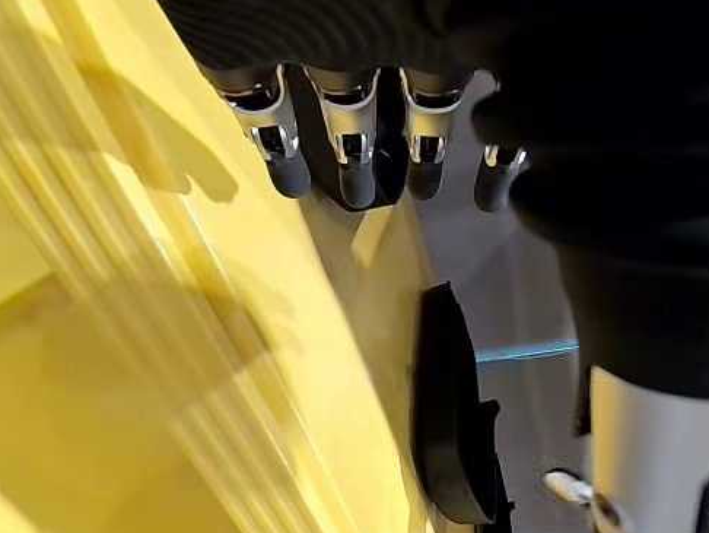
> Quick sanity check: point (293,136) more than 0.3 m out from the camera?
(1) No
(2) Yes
1
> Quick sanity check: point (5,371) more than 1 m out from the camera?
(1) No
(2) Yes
1
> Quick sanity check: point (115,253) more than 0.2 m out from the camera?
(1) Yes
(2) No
2
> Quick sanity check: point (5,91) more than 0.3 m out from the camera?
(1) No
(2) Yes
1
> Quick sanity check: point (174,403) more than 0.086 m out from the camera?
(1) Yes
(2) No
1
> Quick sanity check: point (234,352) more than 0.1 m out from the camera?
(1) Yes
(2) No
1
